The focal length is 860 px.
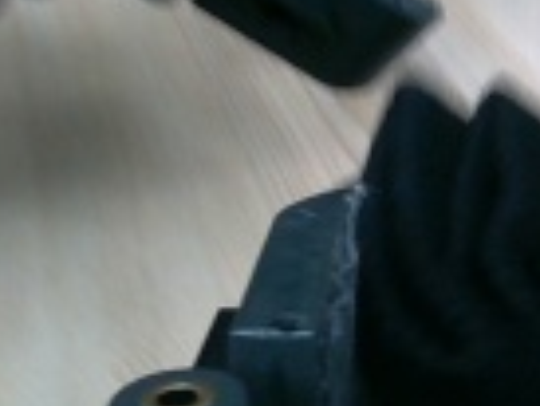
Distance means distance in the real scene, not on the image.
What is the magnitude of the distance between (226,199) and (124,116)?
0.045 metres

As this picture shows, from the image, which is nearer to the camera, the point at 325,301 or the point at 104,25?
the point at 325,301

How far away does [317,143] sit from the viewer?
7.77 inches

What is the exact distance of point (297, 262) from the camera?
82 millimetres

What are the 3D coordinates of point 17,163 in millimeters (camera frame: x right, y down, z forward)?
(-61, -10, 224)

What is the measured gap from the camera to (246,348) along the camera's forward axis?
0.070 metres

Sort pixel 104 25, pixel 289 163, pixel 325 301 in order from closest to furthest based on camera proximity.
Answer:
pixel 325 301, pixel 289 163, pixel 104 25

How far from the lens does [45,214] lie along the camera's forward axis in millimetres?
209

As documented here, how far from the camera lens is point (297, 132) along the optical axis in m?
0.201

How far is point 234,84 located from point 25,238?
6.1cm

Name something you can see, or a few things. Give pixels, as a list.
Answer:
- black cloth (471, 325)

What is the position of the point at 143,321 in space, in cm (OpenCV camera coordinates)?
(-2.5, 2.4, 17.9)

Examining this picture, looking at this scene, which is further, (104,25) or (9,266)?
(104,25)

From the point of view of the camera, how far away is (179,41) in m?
0.238

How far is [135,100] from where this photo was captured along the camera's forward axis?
22.6 cm

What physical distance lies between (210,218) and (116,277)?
0.023 meters

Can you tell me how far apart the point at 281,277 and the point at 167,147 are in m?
0.136

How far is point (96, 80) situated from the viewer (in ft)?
0.778
